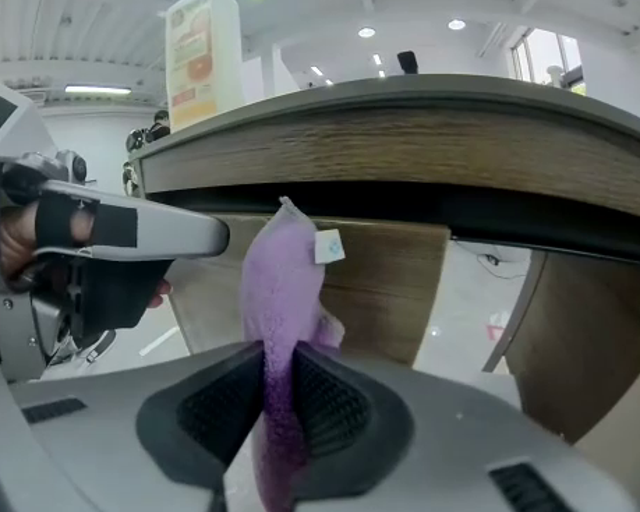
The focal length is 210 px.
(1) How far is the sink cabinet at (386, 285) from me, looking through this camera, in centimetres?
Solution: Looks like 17.2 cm.
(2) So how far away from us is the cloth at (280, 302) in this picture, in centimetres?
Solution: Estimated at 10.5 cm.
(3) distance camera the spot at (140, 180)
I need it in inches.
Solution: Roughly 9.0 in.
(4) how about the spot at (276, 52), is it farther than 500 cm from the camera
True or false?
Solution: false
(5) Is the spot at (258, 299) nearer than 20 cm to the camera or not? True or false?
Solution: true
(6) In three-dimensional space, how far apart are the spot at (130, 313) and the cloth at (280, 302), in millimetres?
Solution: roughly 108 mm
